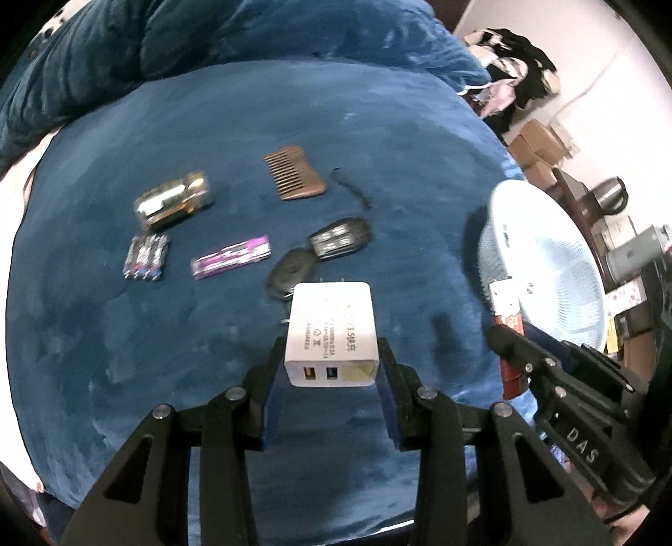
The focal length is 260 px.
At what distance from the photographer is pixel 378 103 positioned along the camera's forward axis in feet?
1.334

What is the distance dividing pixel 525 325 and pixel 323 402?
0.561ft

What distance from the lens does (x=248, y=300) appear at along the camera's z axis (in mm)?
229

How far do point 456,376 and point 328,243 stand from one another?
0.187m

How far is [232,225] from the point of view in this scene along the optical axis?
0.842ft

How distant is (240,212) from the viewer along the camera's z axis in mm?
264

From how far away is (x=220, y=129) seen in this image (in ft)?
1.032

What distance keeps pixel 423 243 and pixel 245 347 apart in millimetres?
219

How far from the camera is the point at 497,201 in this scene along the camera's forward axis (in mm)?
236

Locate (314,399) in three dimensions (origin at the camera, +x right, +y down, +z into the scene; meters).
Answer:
(-0.017, 0.100, 0.203)

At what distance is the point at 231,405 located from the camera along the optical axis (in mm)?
70

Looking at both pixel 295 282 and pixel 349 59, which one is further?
pixel 349 59

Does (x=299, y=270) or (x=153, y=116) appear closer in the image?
(x=299, y=270)

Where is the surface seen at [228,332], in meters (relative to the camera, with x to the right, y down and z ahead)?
(-0.095, 0.046, 0.214)

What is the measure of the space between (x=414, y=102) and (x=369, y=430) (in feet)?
1.905

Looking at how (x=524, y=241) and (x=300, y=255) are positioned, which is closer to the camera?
(x=300, y=255)

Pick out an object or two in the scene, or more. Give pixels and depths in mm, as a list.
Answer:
- white two-port USB charger [330,336]: 110 mm

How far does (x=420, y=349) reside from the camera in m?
0.234
